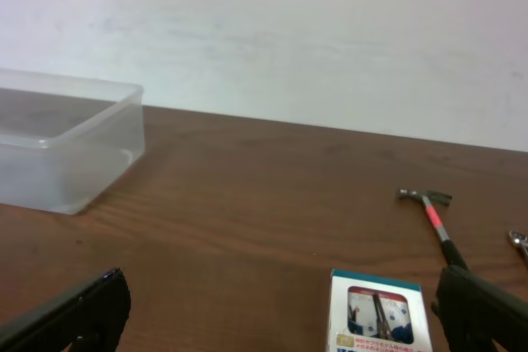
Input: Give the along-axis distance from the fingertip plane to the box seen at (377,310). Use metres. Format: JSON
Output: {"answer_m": 0.123}
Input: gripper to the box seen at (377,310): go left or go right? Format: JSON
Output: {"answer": "right"}
